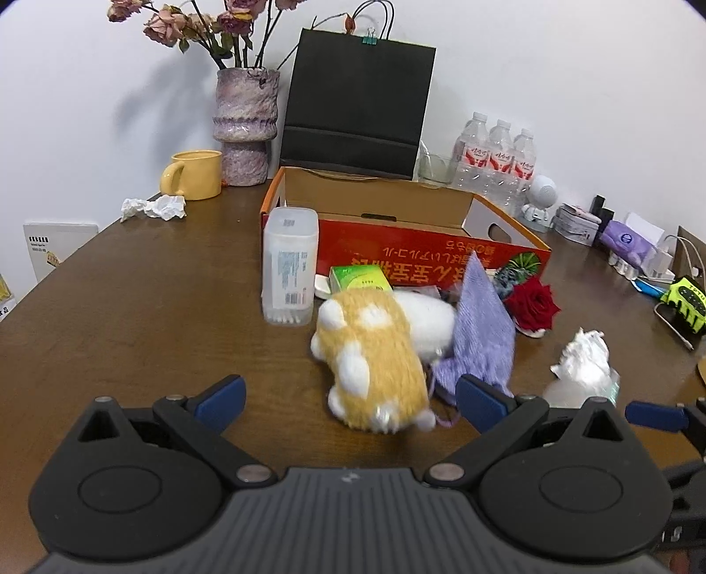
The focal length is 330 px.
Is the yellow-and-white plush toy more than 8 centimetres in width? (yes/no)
No.
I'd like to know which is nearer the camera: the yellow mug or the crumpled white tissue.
crumpled white tissue
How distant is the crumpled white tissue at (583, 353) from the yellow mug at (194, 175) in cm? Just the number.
59.3
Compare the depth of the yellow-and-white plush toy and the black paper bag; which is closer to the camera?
yellow-and-white plush toy
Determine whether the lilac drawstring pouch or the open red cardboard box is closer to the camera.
lilac drawstring pouch
